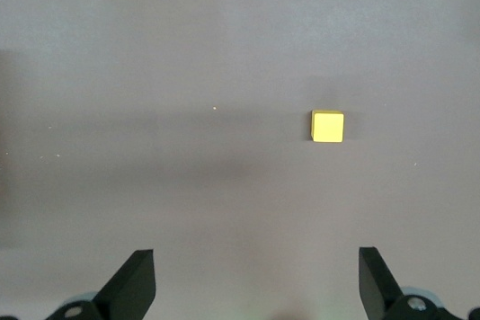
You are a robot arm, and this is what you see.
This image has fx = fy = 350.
* **the yellow block at pixel (326, 121) horizontal side vs hand:** right
* **forward distance from the fingertips along the tool axis to the yellow block at pixel (326, 121):** 43 cm
* **the yellow block at pixel (326, 121) up/down from approach axis (gripper frame):** up by 2 cm
